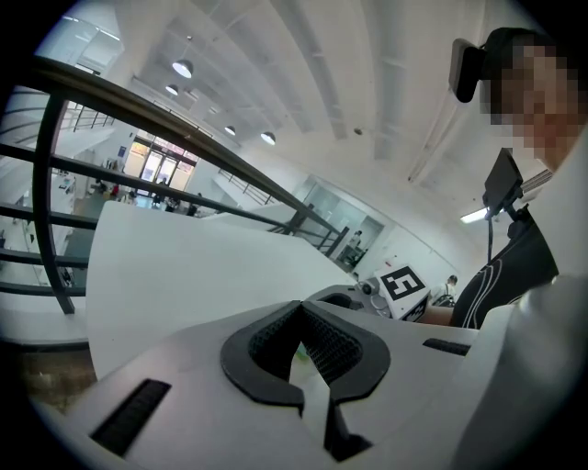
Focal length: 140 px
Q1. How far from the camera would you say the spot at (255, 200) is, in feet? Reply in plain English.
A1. The spot at (255, 200) sits about 18.8 feet away.

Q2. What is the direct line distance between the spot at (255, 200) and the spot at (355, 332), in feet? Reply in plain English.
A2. About 20.0 feet.

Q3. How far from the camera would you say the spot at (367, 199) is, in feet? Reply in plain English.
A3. That's 12.8 feet.

